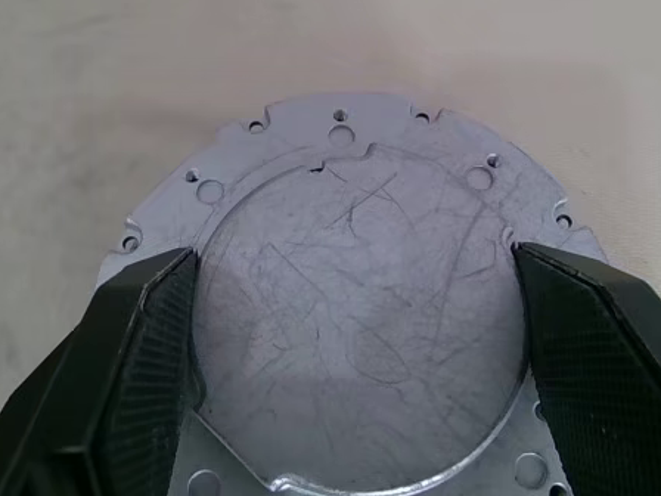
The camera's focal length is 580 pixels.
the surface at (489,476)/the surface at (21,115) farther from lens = The surface at (21,115).
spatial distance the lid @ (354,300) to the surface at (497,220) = 3.0 centimetres.
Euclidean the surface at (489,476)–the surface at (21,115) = 14.9 centimetres.
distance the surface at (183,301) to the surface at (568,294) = 5.6 centimetres.
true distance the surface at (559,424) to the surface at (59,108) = 14.6 centimetres.
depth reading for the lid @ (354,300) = 9.7 centimetres.
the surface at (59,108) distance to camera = 15.8 centimetres.
